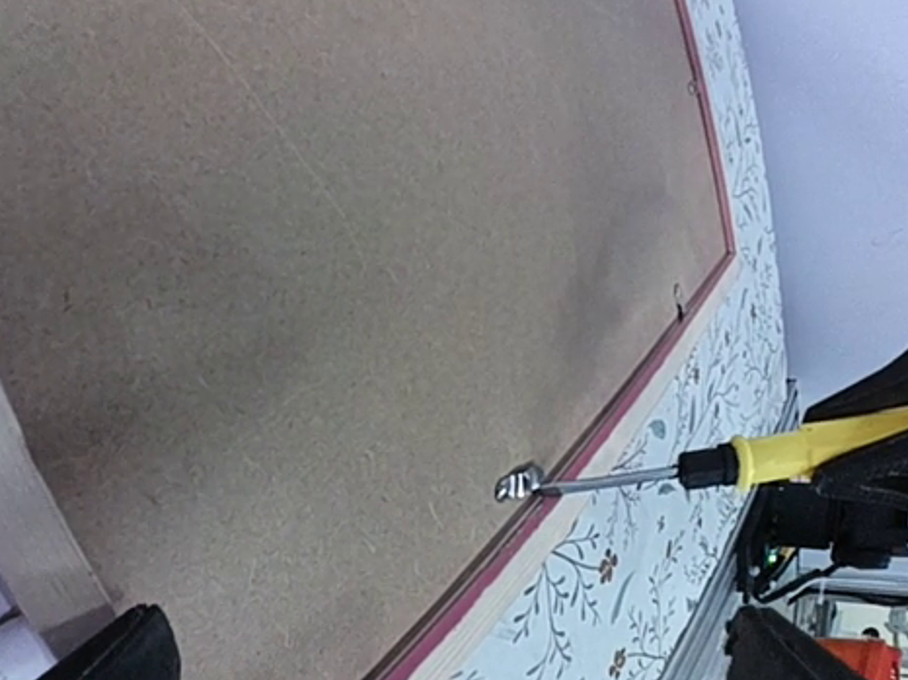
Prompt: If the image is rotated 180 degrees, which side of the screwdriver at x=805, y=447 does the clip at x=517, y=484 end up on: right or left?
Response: right

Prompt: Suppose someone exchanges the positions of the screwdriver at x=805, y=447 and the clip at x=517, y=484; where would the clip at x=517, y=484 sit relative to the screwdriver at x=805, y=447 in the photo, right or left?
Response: right

